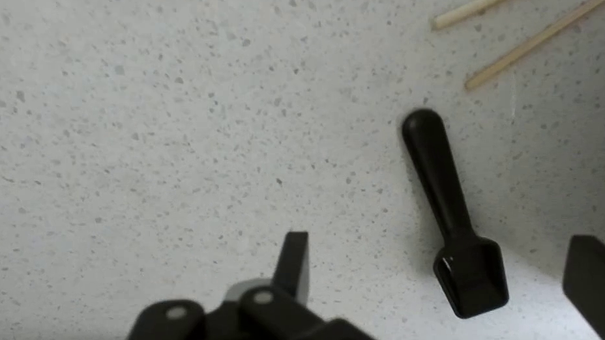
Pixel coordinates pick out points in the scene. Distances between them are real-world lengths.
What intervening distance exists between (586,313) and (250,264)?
226 mm

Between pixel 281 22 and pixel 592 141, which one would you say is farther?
pixel 592 141

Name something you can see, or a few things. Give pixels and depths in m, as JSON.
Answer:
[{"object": "black ladle", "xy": [448, 200], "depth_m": 0.287}]

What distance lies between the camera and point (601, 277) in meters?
0.13

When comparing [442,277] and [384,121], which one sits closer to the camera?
[384,121]

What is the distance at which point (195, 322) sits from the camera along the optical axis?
0.10 meters

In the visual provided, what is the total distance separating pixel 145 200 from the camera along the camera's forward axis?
0.30 m

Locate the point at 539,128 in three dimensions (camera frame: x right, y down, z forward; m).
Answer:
(0.144, -0.025, 0.281)

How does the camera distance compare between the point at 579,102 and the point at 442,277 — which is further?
the point at 442,277

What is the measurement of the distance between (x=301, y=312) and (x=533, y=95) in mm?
226

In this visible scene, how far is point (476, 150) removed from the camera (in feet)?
0.94

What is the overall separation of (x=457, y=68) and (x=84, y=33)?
7.72 inches

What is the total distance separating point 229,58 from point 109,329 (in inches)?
8.60

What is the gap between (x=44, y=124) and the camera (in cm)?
27.9

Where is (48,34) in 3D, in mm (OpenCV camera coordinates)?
(-126, -68, 257)

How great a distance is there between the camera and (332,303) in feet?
1.13

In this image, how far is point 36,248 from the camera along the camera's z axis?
31.7 cm

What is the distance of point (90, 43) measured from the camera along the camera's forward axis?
0.849ft
